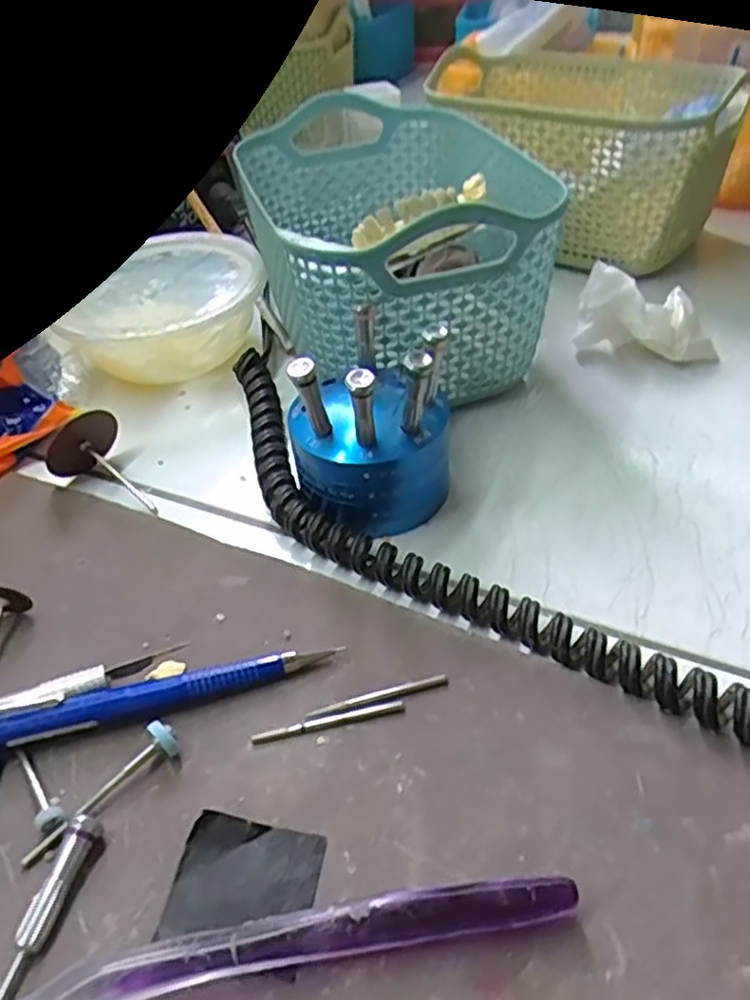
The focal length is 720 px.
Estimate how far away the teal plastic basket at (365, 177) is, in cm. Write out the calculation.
Edges: (241, 192), (567, 192)
Real size ≈ 15.4 cm
Apparent size = 567 - 241 = 326 px
Depth = focal length × real size / apparent size = 720 × 15.4 / 326 = 34.0 cm
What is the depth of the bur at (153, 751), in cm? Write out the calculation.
Edges: (21, 860), (177, 742)
Real size ≈ 5.2 cm
Apparent size = √((177 - 21)² + (860 - 742)²) = 196 px
Depth = focal length × real size / apparent size = 720 × 5.2 / 196 = 19.1 cm
